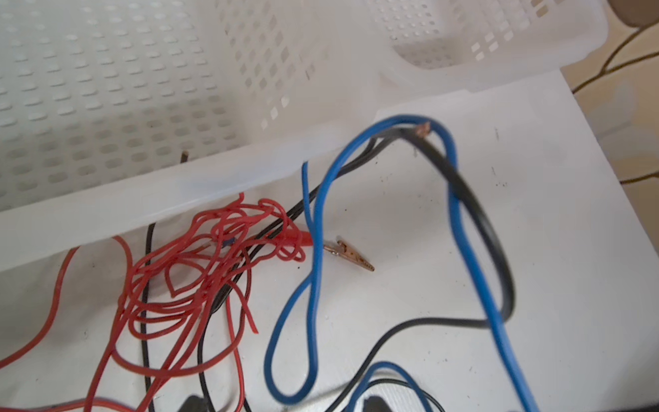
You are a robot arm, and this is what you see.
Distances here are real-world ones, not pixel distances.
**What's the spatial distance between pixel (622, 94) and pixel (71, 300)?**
Roughly 25.5 in in a straight line.

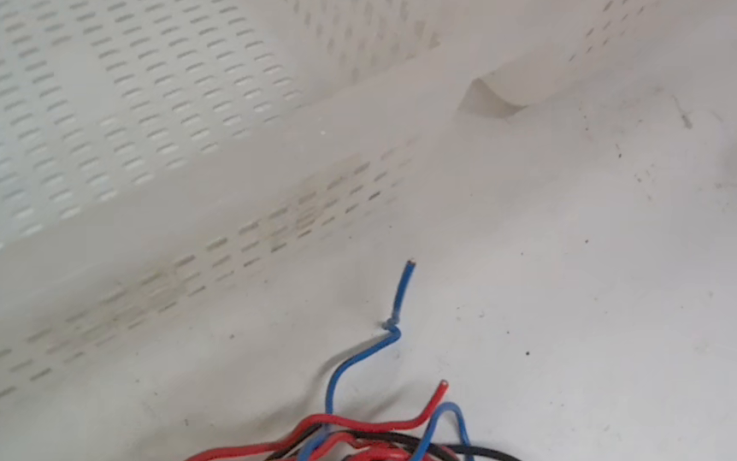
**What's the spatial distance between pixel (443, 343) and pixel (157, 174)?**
Roughly 5.7 in in a straight line.

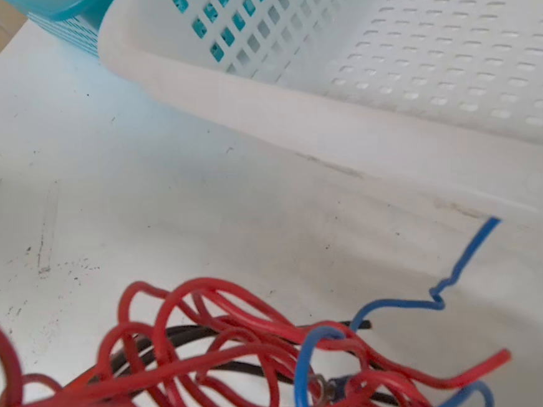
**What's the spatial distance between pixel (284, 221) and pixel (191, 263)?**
Roughly 2.4 in in a straight line.

